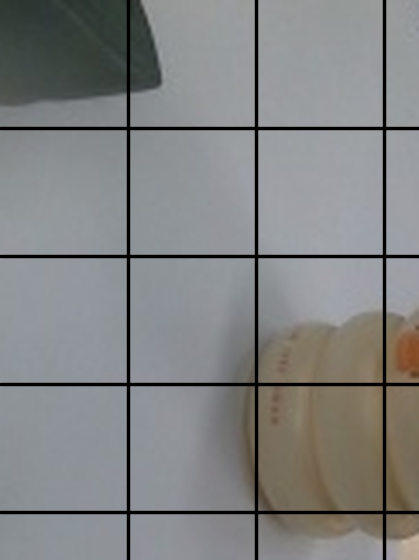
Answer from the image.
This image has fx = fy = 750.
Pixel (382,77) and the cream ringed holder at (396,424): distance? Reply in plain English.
~0.350 m
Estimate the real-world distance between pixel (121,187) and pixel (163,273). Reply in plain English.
Best guess: 0.038 m.
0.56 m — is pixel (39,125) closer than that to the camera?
yes
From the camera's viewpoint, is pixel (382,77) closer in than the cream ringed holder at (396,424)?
no
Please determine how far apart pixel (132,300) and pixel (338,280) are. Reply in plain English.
~0.194 m
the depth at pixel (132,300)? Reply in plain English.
About 0.285 m.
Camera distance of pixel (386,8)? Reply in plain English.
0.600 m.
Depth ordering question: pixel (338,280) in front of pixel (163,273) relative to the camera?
no
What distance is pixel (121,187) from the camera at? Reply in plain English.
I'd say 0.292 m.
